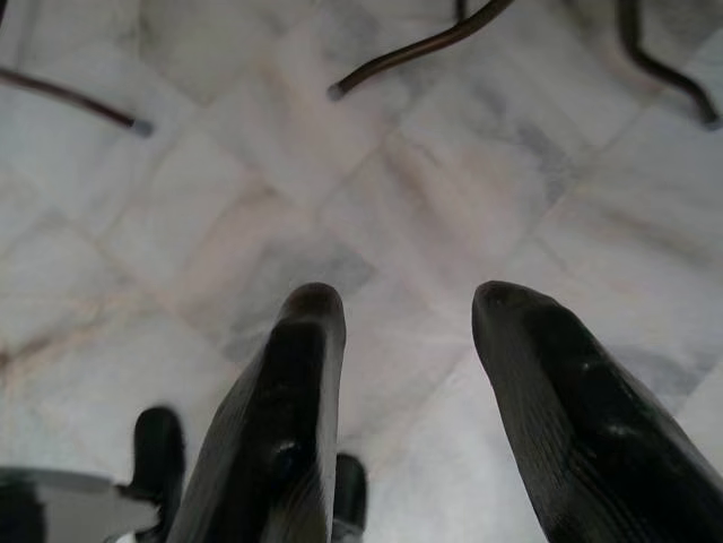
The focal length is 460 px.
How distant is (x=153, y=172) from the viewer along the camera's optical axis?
0.789m

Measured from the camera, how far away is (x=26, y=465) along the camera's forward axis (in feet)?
2.179

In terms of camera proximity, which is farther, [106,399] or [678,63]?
[678,63]

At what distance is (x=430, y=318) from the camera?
2.265ft

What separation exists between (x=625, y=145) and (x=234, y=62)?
0.722 meters

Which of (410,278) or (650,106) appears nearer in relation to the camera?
(410,278)

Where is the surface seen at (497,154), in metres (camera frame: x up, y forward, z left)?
(0.193, 0.767, -0.229)

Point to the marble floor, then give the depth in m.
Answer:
(429,204), 0.734 m

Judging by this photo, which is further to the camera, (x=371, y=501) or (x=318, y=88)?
(x=318, y=88)

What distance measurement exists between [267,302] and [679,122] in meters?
0.797

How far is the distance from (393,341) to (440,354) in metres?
0.071

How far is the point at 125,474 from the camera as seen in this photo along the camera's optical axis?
2.158 feet

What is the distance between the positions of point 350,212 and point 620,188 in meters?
0.464

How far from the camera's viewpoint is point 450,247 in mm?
714

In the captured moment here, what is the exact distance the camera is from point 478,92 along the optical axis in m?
0.808

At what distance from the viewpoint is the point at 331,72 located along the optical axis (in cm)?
82.7

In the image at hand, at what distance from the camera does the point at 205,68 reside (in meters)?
0.841

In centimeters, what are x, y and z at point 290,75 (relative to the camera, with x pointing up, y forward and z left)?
(35.4, 83.2, 12.9)
